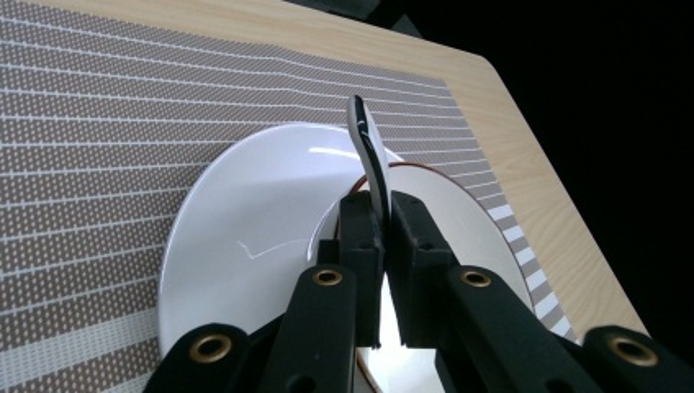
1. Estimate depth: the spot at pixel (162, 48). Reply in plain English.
Looking through the camera, the spot at pixel (162, 48) is about 0.196 meters away.
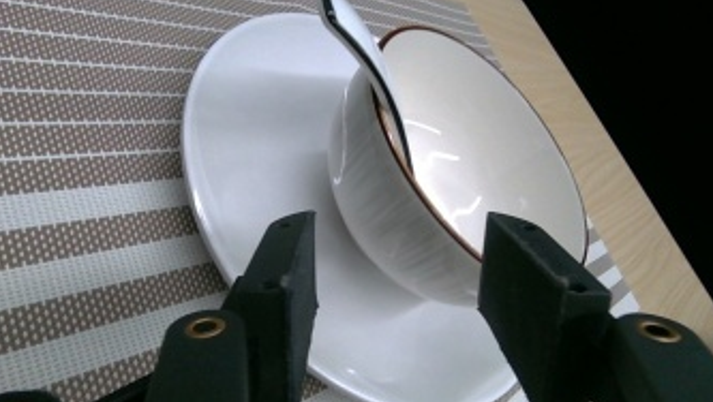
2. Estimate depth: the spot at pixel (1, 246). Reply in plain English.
Looking through the camera, the spot at pixel (1, 246) is about 0.129 meters away.
